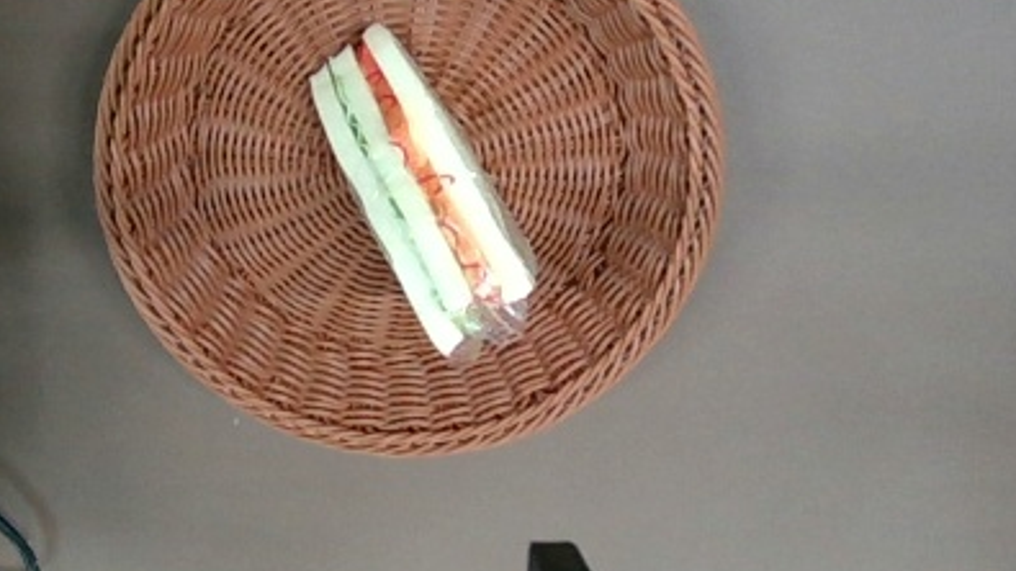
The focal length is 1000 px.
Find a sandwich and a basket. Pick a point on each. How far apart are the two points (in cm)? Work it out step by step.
Sandwich: pixel (420, 201), depth ≈ 42.6 cm
Basket: pixel (191, 209), depth ≈ 51.3 cm
Gap in the image plane ≈ 11.4 cm
Depth gap = 51.3 − 42.6 = 8.7 cm
Straight-line distance = √(gap in the image plane² + depth gap²) = √(11.4² + 8.7²) = 14.3 cm
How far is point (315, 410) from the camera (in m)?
0.520
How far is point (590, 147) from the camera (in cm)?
49.7
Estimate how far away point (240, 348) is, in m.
0.519
